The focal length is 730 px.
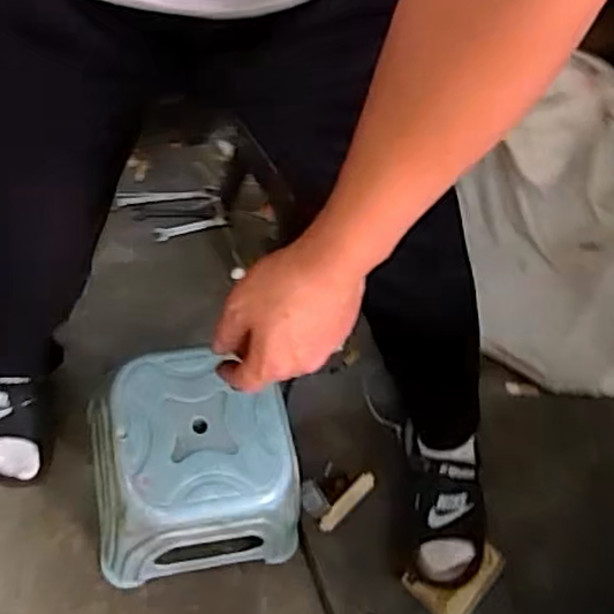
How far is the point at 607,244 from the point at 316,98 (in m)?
0.882

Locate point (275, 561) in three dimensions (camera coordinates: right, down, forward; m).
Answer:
(-0.051, 0.341, 1.036)

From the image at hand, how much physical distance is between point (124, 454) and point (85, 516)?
0.232 m

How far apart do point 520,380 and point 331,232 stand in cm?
94.1

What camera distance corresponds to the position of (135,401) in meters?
0.918

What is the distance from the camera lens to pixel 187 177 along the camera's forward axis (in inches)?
54.26

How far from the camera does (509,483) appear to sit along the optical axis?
3.973 feet

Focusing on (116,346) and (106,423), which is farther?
(116,346)

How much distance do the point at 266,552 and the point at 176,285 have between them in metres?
0.464

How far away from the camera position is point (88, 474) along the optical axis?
3.521ft

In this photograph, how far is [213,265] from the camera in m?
1.283

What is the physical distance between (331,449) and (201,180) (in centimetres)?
56.1

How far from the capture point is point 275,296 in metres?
0.474

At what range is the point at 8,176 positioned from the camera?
1.840 ft

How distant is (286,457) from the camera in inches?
36.82

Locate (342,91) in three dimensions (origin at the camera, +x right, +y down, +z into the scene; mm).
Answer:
(25, -170, 567)

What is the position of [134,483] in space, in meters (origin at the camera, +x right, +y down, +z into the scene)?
(-0.210, 0.208, 0.870)

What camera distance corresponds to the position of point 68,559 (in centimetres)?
102.3

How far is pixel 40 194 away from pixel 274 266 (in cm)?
24.0

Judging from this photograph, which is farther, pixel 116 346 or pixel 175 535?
pixel 116 346
